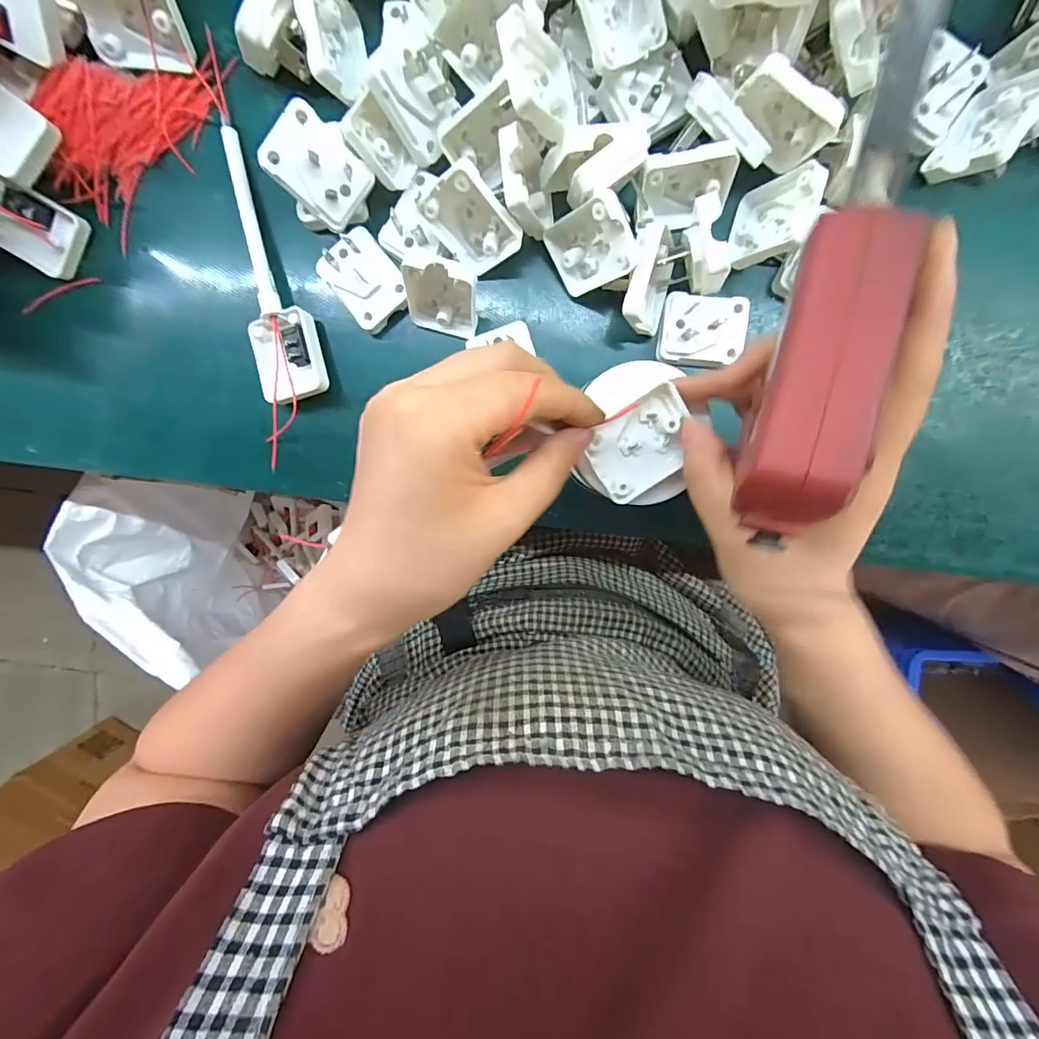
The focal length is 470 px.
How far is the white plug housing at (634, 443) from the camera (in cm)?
21.8
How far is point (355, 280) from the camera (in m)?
0.263
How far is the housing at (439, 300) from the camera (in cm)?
26.0
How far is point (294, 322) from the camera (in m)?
0.263
